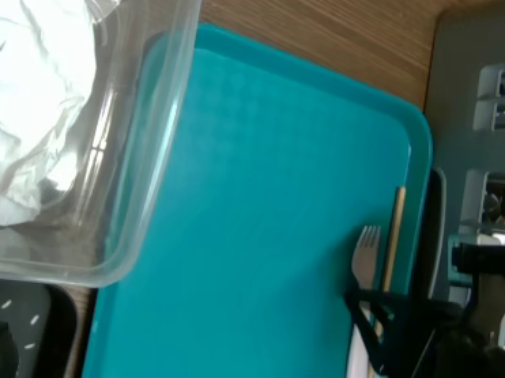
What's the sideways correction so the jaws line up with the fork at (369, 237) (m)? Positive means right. 0.137
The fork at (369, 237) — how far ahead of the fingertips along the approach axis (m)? 0.291
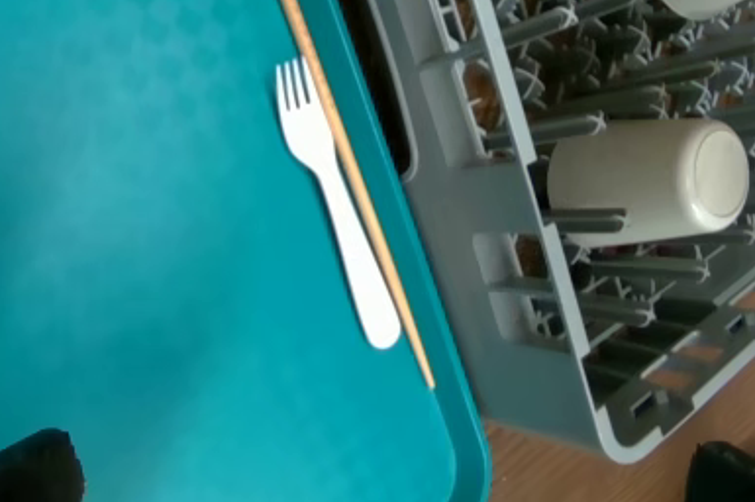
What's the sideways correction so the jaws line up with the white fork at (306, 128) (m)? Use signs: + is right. -0.039
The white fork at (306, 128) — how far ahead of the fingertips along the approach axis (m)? 0.245
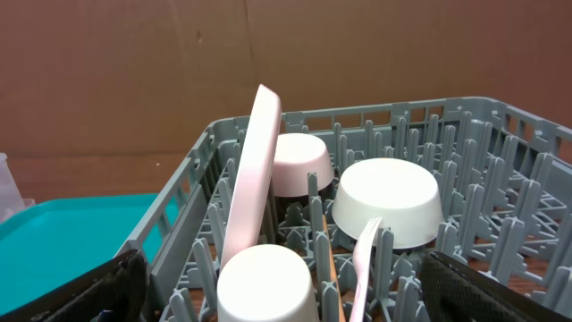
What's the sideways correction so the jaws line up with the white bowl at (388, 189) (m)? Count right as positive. 0.102
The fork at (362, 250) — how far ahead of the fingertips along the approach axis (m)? 0.118
